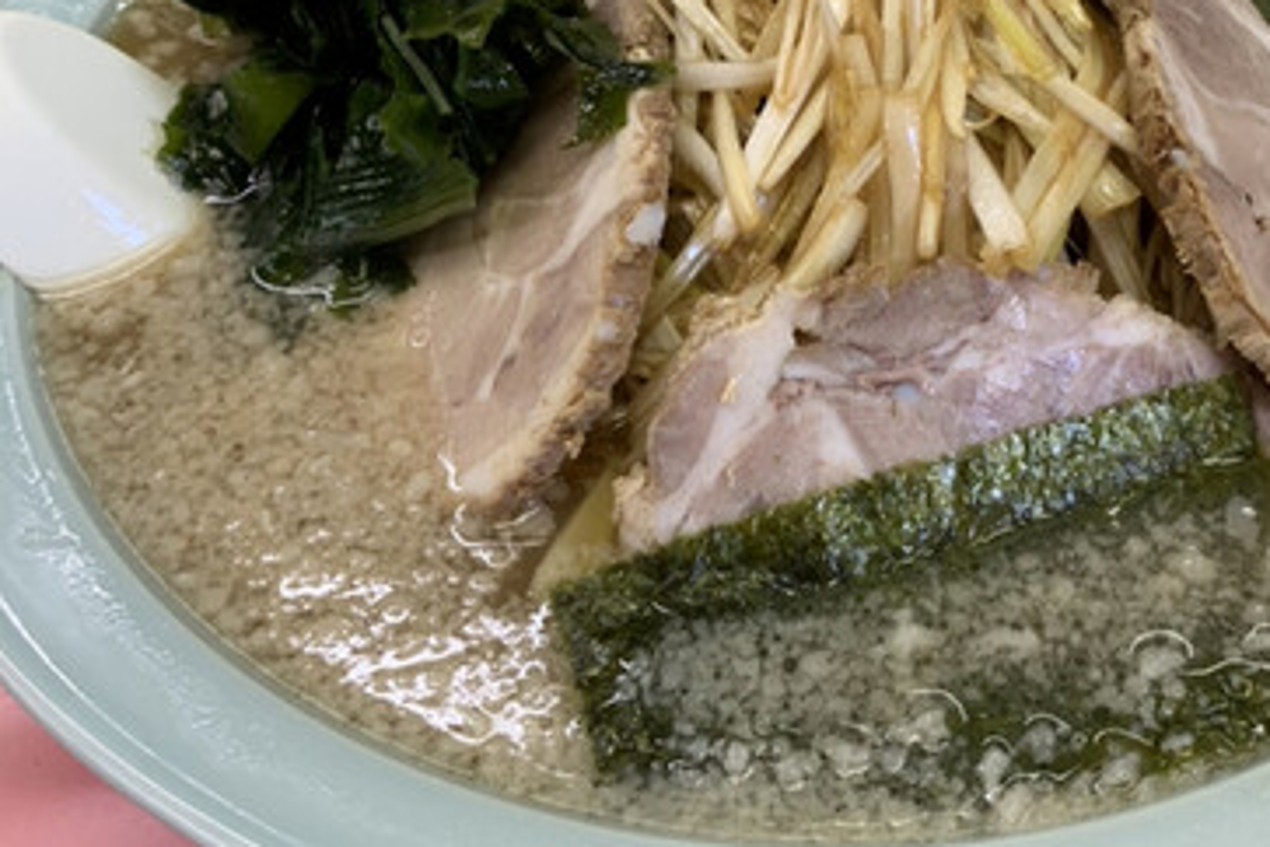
Operator: How far is the chashu pork slice @ (883, 390) located from the surface at (141, 215)? In cm, please. Write numbers in words.
Robot: twelve centimetres
Operator: Depth estimate for the chashu pork slice @ (883, 390), please. In cm, please. Write numbers in words.
Robot: thirty-eight centimetres
Operator: Range to the surface at (194, 743)? In cm, please. Write numbers in words.
Robot: thirty-four centimetres
Operator: For this image, determine the depth of the surface at (141, 215). In cm, please. Write numbers in words.
Robot: forty-one centimetres
Operator: Depth of the surface at (99, 642) from the viewer? In cm, please. Write numbers in words.
Robot: thirty-five centimetres
Operator: How far away from the viewer does the surface at (15, 757) sit? In cm, please. Write numbers in words.
Robot: thirty-nine centimetres
Operator: Q: distance between the surface at (15, 757) and the surface at (99, 642)? In cm, please. Write numbers in words.
Robot: five centimetres
